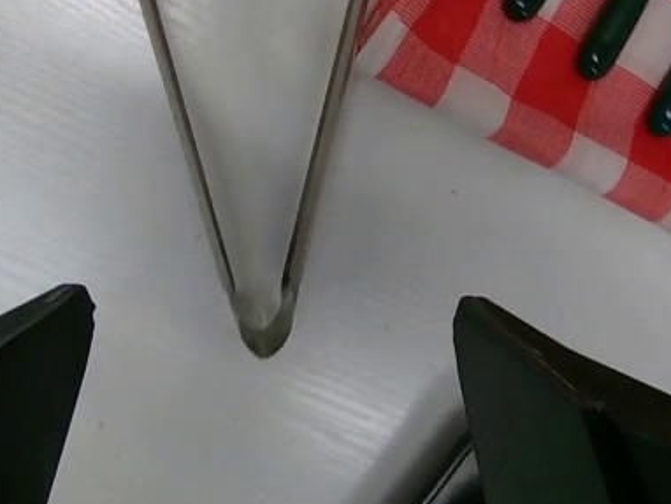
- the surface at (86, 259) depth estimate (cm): 27.4
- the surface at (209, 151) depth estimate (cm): 26.7
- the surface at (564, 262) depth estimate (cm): 30.6
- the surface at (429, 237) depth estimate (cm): 29.3
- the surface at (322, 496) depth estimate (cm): 32.9
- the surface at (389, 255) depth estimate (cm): 29.3
